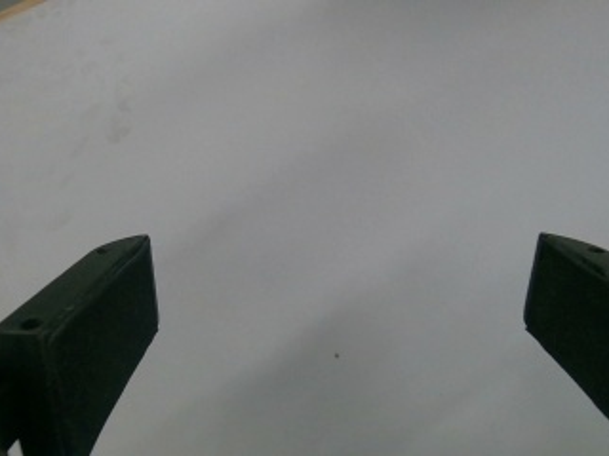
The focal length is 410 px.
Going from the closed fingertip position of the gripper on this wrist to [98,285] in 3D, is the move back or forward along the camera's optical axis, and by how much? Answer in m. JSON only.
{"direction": "back", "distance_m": 0.041}

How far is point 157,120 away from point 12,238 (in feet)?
0.30

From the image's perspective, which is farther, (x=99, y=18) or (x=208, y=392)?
(x=99, y=18)

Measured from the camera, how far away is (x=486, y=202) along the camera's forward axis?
16.5 centimetres

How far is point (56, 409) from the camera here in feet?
0.20

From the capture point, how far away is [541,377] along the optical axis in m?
0.13

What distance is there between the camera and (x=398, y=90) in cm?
20.3

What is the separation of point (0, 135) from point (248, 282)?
0.19 m

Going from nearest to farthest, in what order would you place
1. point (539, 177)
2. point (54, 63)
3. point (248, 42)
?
point (539, 177), point (248, 42), point (54, 63)

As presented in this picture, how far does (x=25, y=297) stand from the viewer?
177 mm

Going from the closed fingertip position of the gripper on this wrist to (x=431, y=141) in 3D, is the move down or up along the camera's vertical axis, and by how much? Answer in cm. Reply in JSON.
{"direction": "up", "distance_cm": 4.6}

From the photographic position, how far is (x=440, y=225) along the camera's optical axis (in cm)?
16.3

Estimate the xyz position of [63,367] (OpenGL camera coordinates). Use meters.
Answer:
(-0.036, -0.021, -0.061)

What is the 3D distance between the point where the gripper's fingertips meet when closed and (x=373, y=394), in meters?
0.06

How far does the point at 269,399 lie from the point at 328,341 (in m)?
0.03

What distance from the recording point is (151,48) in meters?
0.26

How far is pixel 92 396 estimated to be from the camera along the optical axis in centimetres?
6.9

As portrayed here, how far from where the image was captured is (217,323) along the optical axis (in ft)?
0.52

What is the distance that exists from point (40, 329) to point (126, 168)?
0.16 m

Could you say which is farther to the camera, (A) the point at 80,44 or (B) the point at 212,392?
(A) the point at 80,44

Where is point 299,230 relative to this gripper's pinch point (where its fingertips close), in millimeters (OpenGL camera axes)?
(-9, 6, -59)

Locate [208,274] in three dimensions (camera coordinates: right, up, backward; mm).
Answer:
(-40, -19, -169)

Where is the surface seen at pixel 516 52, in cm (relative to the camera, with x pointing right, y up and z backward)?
(10.3, 8.6, -20.3)

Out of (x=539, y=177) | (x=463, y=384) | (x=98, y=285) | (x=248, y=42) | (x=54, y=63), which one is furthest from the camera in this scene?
(x=54, y=63)

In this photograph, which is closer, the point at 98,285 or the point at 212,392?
the point at 98,285

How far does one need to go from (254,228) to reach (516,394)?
0.11 metres

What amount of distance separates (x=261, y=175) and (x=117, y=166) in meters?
0.08
